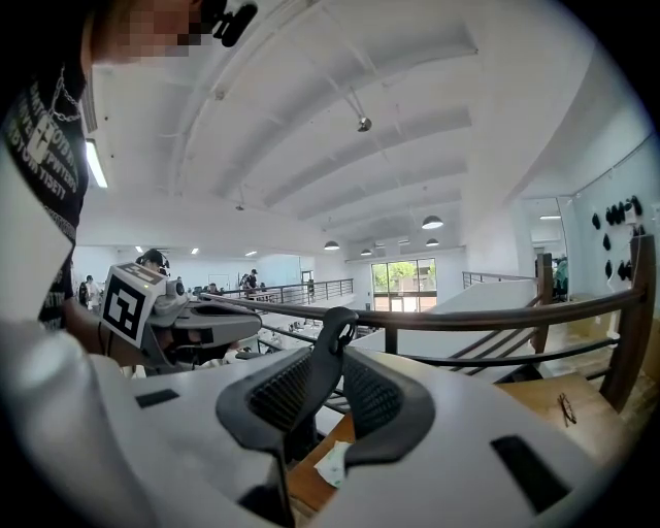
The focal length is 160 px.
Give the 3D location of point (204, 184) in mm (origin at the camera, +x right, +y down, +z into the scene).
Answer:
(-2928, -1997, 2797)

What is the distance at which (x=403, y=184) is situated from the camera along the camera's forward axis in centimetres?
360.4

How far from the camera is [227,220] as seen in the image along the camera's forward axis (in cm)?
387.1

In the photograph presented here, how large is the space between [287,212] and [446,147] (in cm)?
483.9

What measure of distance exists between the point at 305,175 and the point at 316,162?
0.54m

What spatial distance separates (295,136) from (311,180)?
1.26 metres

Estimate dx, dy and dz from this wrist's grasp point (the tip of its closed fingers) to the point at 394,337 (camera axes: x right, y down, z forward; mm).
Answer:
(319, 279, 586)

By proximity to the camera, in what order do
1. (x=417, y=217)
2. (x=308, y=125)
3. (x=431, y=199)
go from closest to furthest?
(x=308, y=125) < (x=431, y=199) < (x=417, y=217)

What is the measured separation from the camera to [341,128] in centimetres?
213.0

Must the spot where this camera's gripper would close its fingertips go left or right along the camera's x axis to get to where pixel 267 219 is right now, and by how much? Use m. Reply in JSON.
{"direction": "left", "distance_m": 1.973}

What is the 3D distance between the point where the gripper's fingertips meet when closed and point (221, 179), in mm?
4275

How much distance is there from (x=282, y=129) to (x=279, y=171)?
1295mm

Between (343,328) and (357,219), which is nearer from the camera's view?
(343,328)

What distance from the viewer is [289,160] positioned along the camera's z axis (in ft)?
9.33

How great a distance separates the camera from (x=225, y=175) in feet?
9.14

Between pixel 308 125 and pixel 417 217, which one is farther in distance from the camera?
pixel 417 217

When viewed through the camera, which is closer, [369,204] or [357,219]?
[369,204]

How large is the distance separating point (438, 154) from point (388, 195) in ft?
6.03

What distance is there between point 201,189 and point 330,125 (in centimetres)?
329.6

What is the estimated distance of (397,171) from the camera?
3290mm

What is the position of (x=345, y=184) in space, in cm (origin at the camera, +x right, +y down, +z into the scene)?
(42.8, -230.3, 388.6)

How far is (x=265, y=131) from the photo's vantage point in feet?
6.42

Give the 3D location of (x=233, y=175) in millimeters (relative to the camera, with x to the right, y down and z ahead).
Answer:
(-2159, -2098, 2862)

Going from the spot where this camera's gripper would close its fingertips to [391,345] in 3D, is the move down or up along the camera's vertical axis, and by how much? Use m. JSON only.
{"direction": "down", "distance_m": 0.325}

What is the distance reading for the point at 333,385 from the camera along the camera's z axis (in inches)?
18.77

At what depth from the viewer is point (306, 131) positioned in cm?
214.4

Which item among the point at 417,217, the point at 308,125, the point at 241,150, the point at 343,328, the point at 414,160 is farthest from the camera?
the point at 417,217
